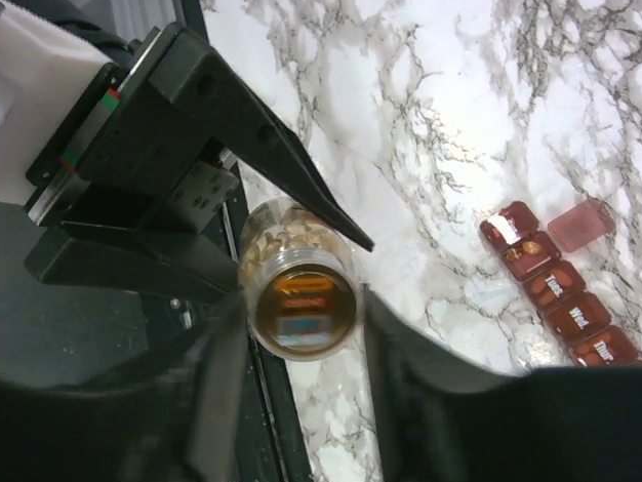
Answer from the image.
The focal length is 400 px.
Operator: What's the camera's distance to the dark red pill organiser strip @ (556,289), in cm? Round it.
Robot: 31 cm
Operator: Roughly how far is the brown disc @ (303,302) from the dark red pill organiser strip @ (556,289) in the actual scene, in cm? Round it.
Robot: 25 cm
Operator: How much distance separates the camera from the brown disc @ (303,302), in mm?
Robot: 139 mm
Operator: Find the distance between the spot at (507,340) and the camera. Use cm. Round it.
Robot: 34 cm
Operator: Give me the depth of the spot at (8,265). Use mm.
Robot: 546 mm
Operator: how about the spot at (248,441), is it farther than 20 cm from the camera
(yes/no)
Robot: Yes
